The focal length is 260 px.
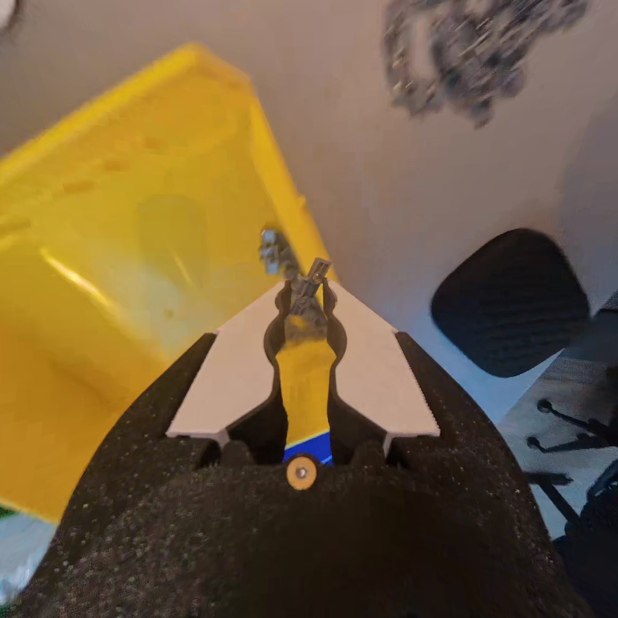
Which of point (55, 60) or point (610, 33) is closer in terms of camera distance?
point (55, 60)

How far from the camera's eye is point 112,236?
0.204m

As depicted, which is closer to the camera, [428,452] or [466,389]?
[428,452]

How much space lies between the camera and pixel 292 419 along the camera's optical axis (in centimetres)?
20.6

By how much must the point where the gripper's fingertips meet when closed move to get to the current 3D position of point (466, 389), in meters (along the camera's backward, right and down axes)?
(-0.199, 0.214, 0.124)

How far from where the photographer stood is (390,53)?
0.168 metres

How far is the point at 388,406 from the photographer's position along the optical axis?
0.230 feet

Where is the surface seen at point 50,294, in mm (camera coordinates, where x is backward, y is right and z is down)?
(-222, -221, -12)

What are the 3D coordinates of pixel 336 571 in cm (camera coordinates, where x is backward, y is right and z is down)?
(-4.0, 0.4, 4.1)

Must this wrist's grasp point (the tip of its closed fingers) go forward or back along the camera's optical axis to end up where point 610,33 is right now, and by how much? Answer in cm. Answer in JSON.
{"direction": "forward", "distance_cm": 2.2}

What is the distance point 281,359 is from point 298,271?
3.66 inches

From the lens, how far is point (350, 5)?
0.155 m

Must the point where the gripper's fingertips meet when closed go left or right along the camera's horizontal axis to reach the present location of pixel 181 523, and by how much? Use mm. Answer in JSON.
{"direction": "left", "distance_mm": 22}

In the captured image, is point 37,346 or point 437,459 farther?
point 37,346

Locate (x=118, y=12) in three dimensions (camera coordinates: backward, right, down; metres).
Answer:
(-0.147, -0.108, -0.168)

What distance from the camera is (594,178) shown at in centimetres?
22.5

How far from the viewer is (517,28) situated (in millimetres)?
162

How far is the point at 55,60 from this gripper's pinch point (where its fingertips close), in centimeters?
20.1

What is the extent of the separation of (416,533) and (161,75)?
142 millimetres

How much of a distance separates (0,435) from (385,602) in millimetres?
310

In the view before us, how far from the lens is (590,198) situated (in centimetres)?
23.3

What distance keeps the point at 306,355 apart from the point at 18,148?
0.257 meters

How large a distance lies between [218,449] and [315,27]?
0.228m

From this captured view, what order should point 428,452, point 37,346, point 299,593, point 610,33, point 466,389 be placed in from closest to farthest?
point 299,593 < point 428,452 < point 610,33 < point 37,346 < point 466,389

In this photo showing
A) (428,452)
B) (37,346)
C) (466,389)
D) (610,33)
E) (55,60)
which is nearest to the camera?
(428,452)

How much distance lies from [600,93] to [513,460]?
0.290 metres

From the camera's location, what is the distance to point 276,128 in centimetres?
18.3
